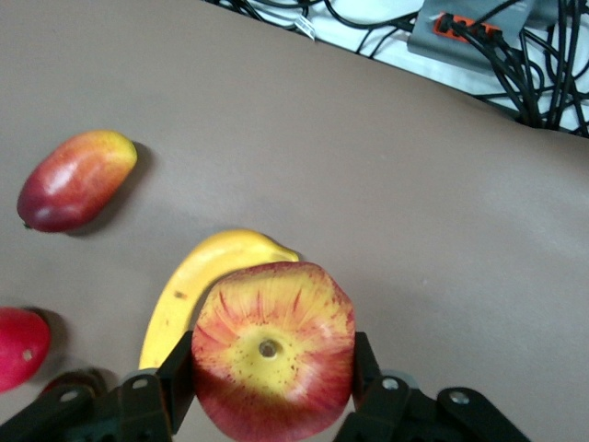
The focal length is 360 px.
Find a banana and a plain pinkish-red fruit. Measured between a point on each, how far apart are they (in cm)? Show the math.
Banana: at (198, 286), depth ≈ 32.3 cm
Plain pinkish-red fruit: at (17, 346), depth ≈ 31.0 cm
Offset across the image ≈ 16.3 cm
Depth offset = 32.3 - 31.0 = 1.3 cm
Straight-line distance = √(offset across the image² + depth offset²) = √(16.3² + 1.3²) = 16.4 cm
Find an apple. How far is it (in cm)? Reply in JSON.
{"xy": [272, 354], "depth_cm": 12.9}
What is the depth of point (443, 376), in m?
0.342
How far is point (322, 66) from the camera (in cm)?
36.2
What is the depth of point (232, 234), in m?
0.331
